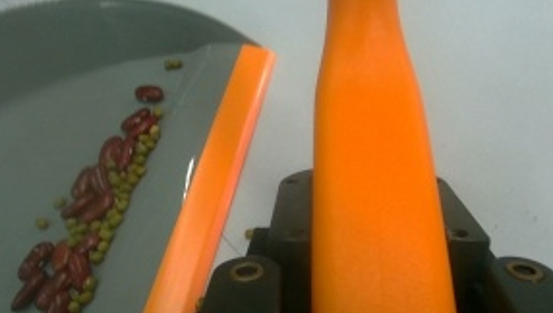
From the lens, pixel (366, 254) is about 70 mm away.
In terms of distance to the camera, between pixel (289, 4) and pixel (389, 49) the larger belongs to pixel (289, 4).
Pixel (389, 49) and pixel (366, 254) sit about 47 mm from each other.
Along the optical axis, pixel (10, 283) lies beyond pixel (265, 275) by 98 mm.
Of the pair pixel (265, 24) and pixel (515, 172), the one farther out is pixel (265, 24).
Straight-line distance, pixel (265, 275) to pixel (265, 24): 180 mm.
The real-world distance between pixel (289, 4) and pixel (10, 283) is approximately 182 mm.
